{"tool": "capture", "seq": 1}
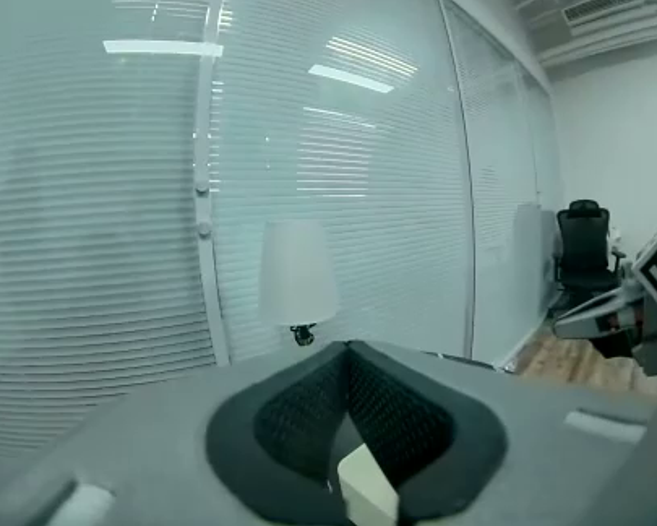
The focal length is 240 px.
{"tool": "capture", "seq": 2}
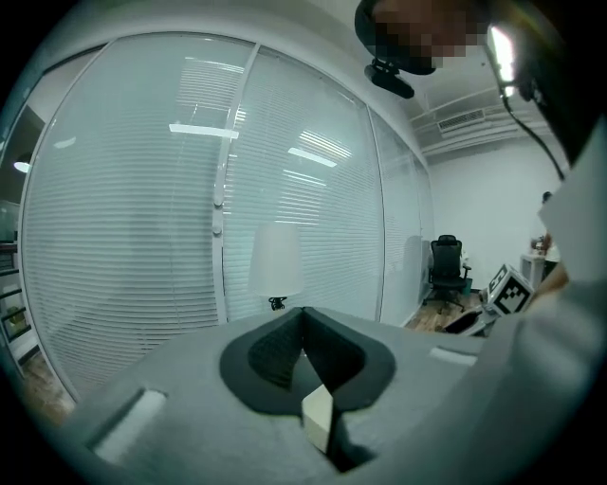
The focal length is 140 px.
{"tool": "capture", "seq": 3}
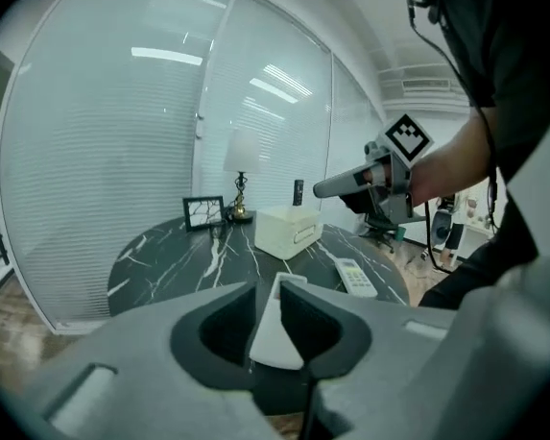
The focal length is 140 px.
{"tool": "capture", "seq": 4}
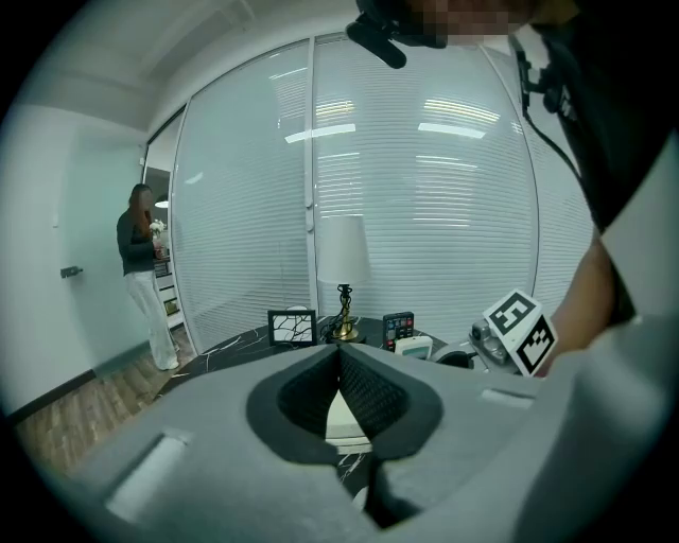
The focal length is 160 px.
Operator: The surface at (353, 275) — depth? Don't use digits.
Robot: three hundred ninety-four millimetres
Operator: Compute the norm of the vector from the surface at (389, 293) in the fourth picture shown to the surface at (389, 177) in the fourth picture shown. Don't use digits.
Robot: four hundred fifty-six millimetres
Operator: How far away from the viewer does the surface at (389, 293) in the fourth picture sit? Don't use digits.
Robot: six hundred twenty-one millimetres
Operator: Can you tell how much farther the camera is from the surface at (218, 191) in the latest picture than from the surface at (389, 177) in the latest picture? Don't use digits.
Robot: one hundred forty-two millimetres
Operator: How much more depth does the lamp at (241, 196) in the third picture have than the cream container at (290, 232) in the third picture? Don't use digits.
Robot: two hundred seventy-two millimetres
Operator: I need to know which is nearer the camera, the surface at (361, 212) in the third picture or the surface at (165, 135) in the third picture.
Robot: the surface at (361, 212) in the third picture
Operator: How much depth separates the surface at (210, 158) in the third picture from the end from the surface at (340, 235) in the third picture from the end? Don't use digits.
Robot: three hundred thirty-one millimetres
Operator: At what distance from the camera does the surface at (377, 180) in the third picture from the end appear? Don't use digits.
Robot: one thousand sixteen millimetres
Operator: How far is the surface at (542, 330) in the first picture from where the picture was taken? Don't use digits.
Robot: one thousand seven hundred forty millimetres
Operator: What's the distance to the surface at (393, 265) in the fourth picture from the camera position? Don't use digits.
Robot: six hundred four millimetres
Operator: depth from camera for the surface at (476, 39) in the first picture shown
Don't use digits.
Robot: nine hundred ninety-one millimetres
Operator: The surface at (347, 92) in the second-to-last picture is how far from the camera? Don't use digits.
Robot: one thousand two hundred thirty-two millimetres
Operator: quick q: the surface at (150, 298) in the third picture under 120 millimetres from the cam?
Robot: no
